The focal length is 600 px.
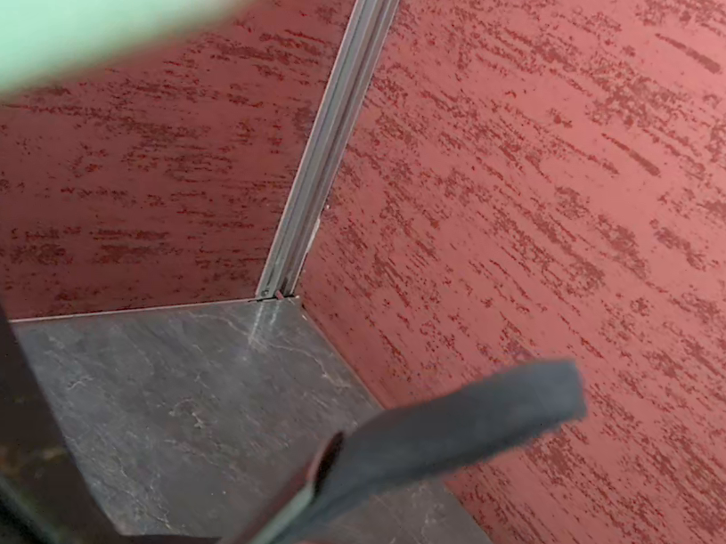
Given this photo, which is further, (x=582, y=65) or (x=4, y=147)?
(x=4, y=147)

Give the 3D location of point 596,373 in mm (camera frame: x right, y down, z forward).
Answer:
(217, 87, 525)

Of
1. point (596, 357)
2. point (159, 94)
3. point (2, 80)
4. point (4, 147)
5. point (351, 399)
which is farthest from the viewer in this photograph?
point (351, 399)

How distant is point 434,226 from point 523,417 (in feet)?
1.978

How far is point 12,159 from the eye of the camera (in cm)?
61.5

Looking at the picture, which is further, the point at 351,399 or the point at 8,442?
the point at 351,399

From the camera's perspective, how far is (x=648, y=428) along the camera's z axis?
48.9 cm

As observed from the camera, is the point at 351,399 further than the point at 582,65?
Yes

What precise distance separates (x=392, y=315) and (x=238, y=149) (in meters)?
0.255

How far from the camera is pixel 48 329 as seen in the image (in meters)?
0.642

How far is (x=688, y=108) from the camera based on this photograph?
45.2cm

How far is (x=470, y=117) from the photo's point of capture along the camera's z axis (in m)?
0.628

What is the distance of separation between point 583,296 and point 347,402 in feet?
0.998

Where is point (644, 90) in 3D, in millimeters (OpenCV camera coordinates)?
(241, -145, 480)

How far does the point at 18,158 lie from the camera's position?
0.616 metres

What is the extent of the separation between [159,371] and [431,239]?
1.012ft

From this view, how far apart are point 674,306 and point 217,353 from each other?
1.572 feet

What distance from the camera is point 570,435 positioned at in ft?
1.800

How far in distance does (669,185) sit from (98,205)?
0.567 metres

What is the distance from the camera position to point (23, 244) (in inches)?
26.19

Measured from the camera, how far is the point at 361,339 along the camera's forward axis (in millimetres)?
777

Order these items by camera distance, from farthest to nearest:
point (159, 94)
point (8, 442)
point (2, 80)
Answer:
1. point (159, 94)
2. point (8, 442)
3. point (2, 80)

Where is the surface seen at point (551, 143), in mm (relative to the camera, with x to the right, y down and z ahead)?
(182, -114, 552)
